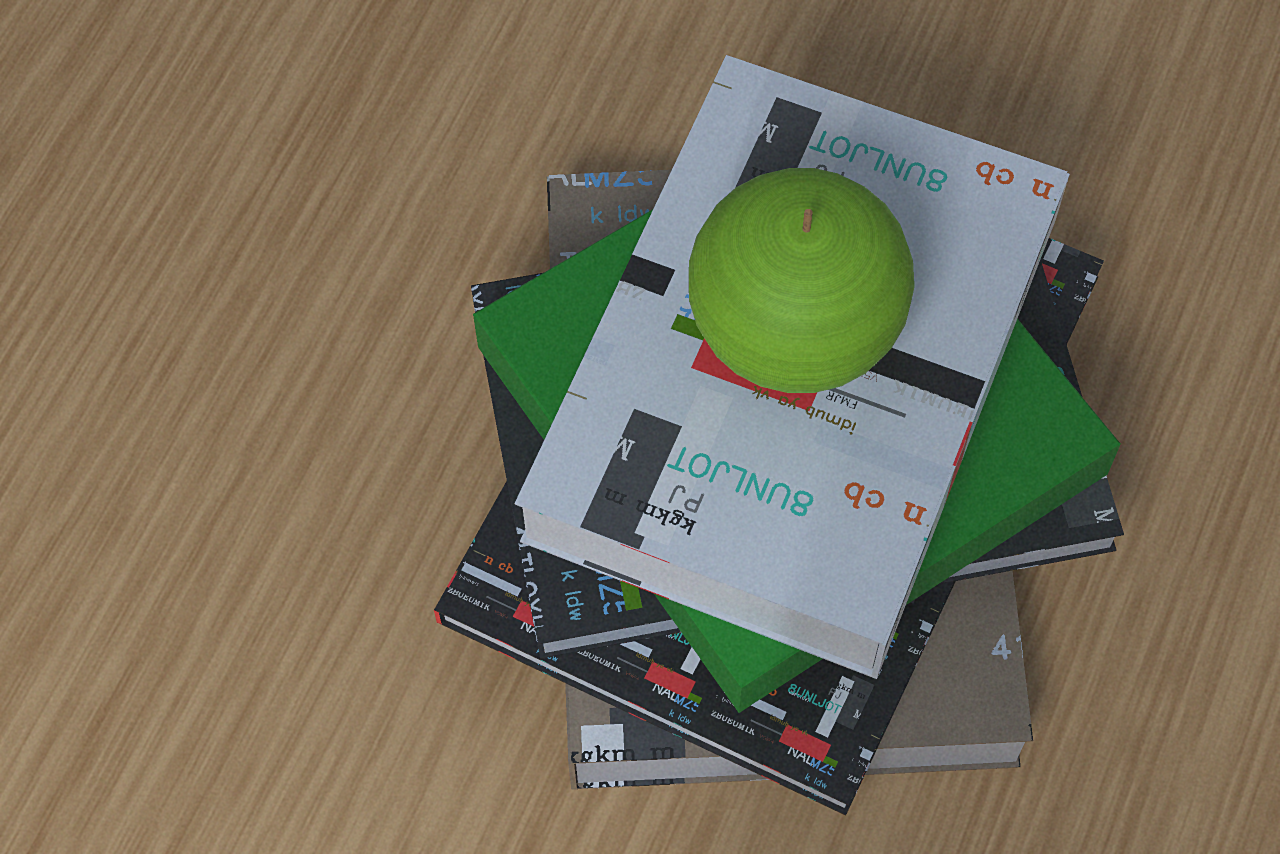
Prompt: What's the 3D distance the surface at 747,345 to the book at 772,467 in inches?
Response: Roughly 2.0 inches

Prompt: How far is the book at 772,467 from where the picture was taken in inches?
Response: Roughly 30.1 inches

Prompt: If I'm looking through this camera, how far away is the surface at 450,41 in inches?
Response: Roughly 38.6 inches

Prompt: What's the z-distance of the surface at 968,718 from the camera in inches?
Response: Roughly 32.4 inches

